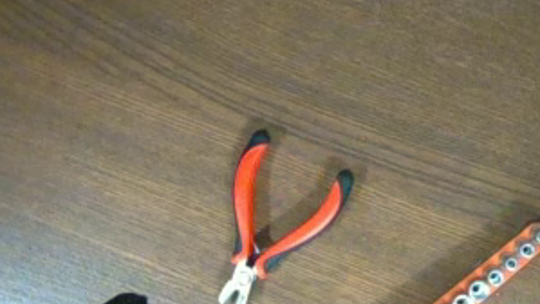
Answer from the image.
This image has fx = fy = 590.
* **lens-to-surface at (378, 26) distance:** 378 mm
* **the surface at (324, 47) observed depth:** 382 mm
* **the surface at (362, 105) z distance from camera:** 375 mm
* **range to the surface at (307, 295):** 372 mm
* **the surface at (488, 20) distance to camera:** 366 mm
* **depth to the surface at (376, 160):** 371 mm
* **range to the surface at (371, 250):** 367 mm
